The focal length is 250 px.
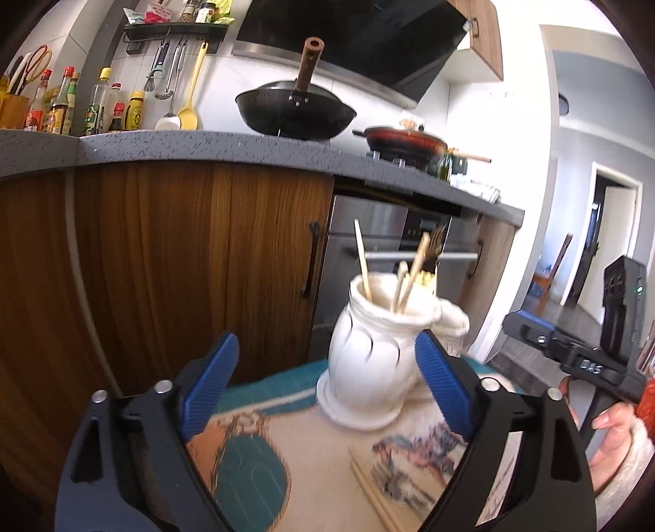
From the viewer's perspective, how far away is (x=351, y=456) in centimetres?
19.8

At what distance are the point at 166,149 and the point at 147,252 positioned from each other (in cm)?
16.7

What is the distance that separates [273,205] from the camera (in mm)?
408

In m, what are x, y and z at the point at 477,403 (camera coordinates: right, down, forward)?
(0.052, 0.045, 0.065)

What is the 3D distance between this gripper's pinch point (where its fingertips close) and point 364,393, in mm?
110

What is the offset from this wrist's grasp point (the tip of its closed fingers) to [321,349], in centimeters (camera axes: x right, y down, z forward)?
(-0.7, 16.1, 46.1)

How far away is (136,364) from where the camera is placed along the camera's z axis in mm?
380

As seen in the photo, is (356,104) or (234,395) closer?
(234,395)

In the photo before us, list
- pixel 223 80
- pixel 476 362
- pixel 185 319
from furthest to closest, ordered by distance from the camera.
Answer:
pixel 223 80
pixel 185 319
pixel 476 362

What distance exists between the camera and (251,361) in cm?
51.4

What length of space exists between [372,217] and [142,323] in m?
0.50

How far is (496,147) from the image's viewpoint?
0.96 metres

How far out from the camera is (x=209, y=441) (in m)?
0.18

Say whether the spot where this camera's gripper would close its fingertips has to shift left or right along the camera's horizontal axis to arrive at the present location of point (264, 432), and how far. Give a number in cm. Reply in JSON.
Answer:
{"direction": "left", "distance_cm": 5.9}

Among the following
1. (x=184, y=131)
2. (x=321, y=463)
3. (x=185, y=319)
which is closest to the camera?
(x=321, y=463)

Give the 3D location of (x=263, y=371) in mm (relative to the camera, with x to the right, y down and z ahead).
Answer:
(-143, 240, 541)

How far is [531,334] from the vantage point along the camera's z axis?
0.14m

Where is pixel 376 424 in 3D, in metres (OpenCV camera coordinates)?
(0.053, 0.160, 0.220)

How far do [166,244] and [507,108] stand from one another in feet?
4.99

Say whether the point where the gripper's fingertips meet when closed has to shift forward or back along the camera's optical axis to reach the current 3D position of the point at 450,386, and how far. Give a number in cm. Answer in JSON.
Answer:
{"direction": "back", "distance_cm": 5.2}

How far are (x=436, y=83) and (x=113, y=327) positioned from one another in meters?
1.76

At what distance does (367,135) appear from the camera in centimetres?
83.3

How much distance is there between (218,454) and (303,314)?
0.37 meters

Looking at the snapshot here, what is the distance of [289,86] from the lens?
0.50 metres

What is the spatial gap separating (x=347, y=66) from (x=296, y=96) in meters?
0.55

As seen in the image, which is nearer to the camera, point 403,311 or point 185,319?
point 403,311

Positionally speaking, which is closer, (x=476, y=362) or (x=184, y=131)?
(x=184, y=131)
